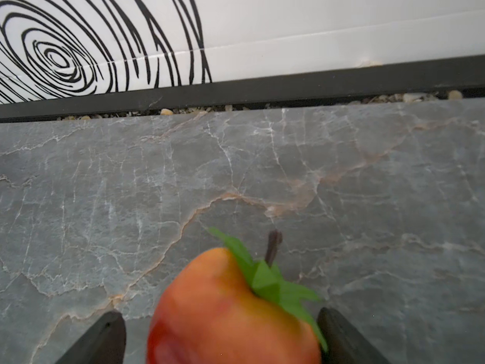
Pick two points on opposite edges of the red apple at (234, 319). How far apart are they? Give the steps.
True size ≈ 5.3 cm
Edges: (151, 319), (312, 319)
Apparent size = 312 - 151 = 161 px
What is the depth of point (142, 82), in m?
0.237
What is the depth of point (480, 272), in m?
0.099
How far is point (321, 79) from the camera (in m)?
0.175
